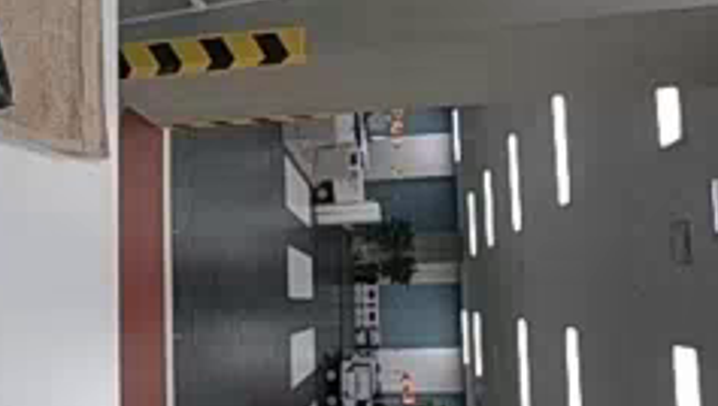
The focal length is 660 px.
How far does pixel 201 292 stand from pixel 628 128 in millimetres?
3165

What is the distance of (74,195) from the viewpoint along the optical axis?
521mm

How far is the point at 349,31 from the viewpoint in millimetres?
2248

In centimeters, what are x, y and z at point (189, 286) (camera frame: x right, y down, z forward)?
(-91.2, 44.6, 342.6)

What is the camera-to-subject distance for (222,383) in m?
3.957

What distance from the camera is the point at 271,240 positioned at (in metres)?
5.865

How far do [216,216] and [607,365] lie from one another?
11.030 ft

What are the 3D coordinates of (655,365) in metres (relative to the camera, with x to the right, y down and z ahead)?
(1.886, 1.052, 4.435)

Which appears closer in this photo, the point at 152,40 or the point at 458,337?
the point at 152,40

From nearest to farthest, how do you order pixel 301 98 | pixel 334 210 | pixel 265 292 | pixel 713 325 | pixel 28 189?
pixel 28 189, pixel 301 98, pixel 713 325, pixel 265 292, pixel 334 210

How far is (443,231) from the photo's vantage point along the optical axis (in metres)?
10.701

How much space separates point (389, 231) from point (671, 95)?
22.538 feet

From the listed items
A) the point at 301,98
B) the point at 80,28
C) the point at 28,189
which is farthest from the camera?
the point at 301,98

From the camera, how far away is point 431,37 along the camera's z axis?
7.351 ft

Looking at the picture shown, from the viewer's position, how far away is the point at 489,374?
31.080ft

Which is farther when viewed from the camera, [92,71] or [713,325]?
[713,325]

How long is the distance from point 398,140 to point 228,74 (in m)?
8.434

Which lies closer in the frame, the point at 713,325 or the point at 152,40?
the point at 152,40

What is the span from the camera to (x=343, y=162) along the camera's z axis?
363.26 inches

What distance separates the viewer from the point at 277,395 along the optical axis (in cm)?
577.0

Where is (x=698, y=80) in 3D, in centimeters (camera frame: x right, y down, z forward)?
(131.3, -47.2, 282.4)

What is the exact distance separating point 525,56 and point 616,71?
0.431 metres

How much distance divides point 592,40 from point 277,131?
14.650 ft
